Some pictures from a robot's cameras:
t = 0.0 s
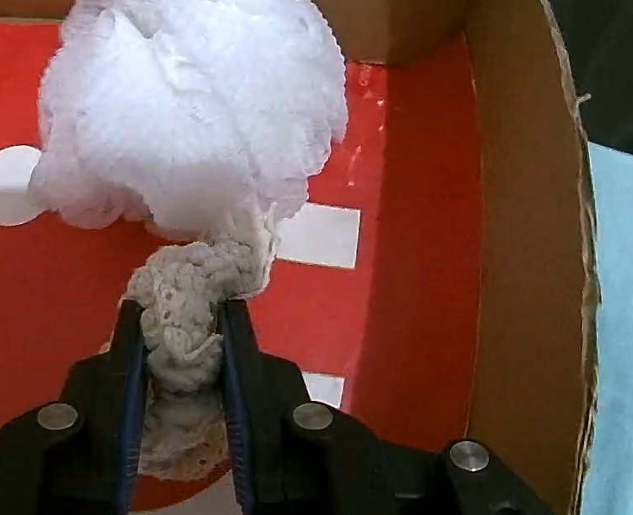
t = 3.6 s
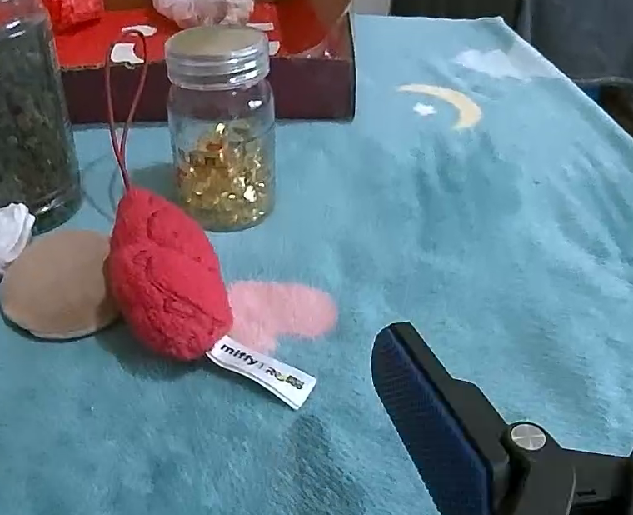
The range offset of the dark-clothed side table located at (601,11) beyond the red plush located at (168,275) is fifty-six centimetres.
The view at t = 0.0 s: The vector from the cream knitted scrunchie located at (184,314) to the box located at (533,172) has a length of nine centimetres.
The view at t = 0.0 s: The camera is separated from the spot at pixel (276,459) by eight centimetres.
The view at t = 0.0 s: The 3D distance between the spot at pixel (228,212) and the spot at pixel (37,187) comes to five centimetres.
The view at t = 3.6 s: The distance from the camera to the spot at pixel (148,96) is twenty-six centimetres.
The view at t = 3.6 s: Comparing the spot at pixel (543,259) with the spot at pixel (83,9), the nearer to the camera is the spot at pixel (543,259).
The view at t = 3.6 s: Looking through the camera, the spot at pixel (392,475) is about fourteen centimetres away.
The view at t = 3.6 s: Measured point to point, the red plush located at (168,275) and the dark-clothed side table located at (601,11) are eighty-eight centimetres apart.
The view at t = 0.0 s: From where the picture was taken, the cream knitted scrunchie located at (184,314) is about eleven centimetres away.
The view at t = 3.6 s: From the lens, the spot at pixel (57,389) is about fifteen centimetres away.
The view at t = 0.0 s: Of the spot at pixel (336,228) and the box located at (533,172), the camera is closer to the box located at (533,172).
